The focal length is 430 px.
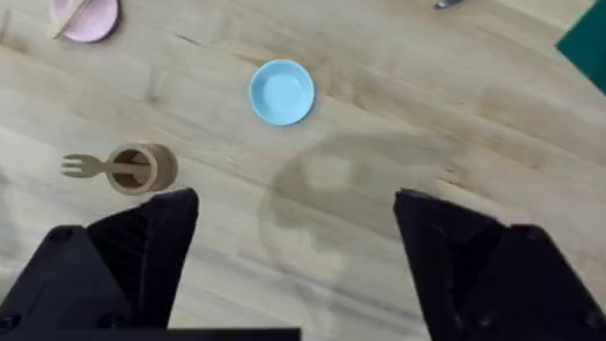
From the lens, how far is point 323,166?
1.755 feet

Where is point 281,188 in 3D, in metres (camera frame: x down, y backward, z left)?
(0.022, -0.535, 0.027)

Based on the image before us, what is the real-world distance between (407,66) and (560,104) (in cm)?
19.6

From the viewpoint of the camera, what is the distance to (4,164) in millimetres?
523

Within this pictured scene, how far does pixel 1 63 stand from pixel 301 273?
1.470 ft

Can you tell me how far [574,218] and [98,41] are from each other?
62.9 cm

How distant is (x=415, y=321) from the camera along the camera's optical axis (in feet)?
1.802

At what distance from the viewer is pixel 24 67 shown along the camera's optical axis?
51.8 centimetres

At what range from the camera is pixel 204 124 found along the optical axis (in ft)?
1.732

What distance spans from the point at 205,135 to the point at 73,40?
196 mm

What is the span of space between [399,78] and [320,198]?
6.96 inches

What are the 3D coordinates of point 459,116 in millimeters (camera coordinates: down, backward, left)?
(-67, -536, -192)

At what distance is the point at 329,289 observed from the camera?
54.4 centimetres

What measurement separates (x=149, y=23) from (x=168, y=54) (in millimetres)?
44

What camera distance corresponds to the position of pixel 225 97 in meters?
0.527

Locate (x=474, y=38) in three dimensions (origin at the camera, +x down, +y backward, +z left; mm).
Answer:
(-162, -531, -209)

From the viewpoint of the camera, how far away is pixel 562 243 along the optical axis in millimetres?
551

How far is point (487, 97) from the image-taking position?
1.758ft
